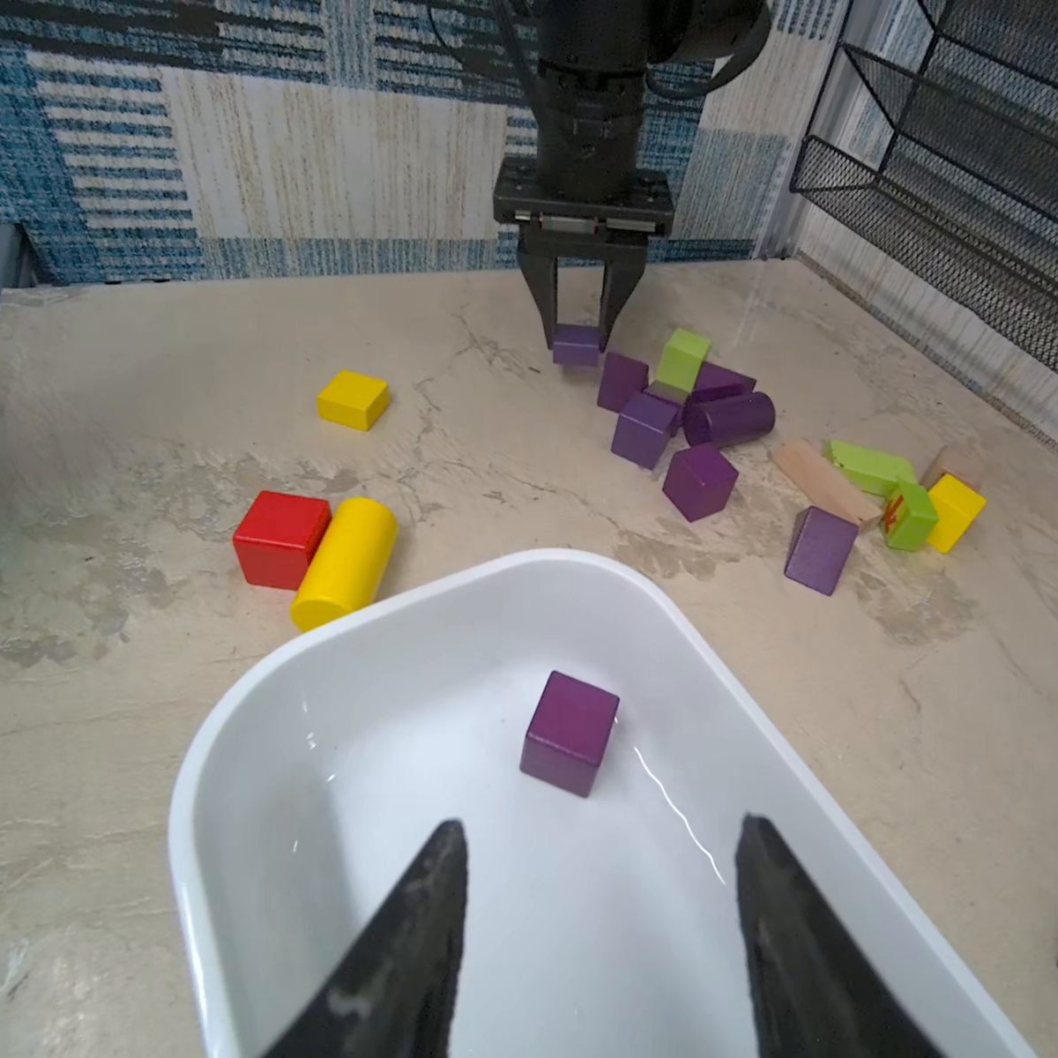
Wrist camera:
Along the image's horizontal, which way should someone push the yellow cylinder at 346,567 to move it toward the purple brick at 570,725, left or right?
right

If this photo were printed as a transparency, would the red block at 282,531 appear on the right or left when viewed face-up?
left

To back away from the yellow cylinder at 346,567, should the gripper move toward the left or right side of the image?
right

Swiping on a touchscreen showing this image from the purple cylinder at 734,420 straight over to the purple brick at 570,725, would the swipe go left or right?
left

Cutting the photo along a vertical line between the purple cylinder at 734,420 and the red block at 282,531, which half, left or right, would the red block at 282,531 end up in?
left

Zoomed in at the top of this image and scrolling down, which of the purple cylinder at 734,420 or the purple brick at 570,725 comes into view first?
the purple cylinder

